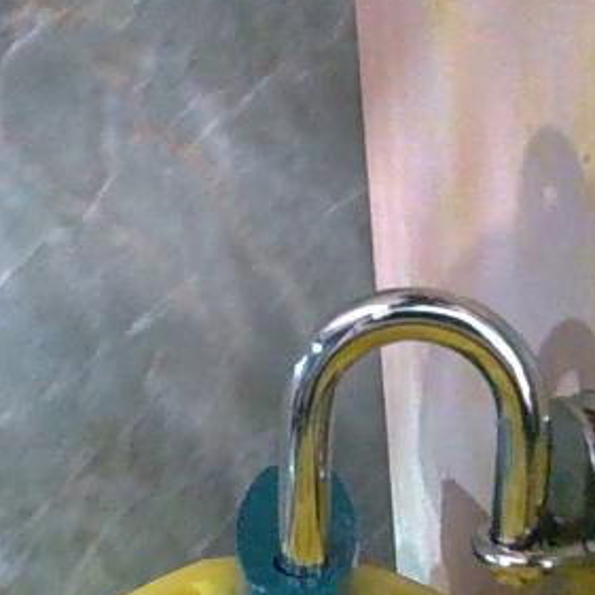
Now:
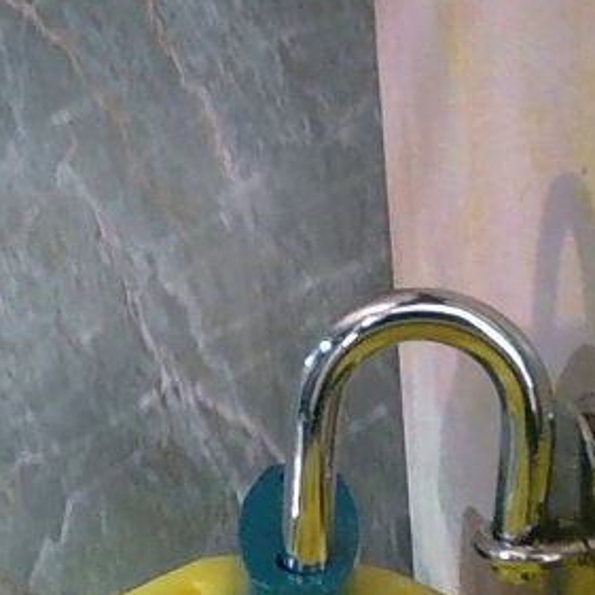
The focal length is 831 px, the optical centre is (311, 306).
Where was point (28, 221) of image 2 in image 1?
[124, 440]
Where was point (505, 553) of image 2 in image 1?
on the gripper
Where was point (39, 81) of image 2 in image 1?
[113, 289]
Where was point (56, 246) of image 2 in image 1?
[156, 462]
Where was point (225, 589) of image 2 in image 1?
on the gripper
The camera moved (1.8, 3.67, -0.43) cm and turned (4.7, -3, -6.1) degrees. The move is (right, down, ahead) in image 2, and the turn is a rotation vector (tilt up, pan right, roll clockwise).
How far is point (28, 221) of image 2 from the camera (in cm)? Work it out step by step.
In image 1: (124, 440)
Lens distortion: small
Corrected for the turn = (124, 440) rotated by (-4.7, 3, 6.1) degrees = (150, 490)
Disparity in y = 490 - 221 = 269 px
Pixels from centre = 490 - 306 = 184 px
Depth = (focal length · move down - pixels from centre · move ahead) / disparity = (831 · 3.67 - 184 · (-0.43)) / 269 = (3049.77 - (-79.12)) / 269 = 3128.89 / 269 = 11.6 cm
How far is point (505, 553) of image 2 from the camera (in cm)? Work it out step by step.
In image 1: it moves with the camera, so can't triangulate
Depth ≈ 7.5 cm
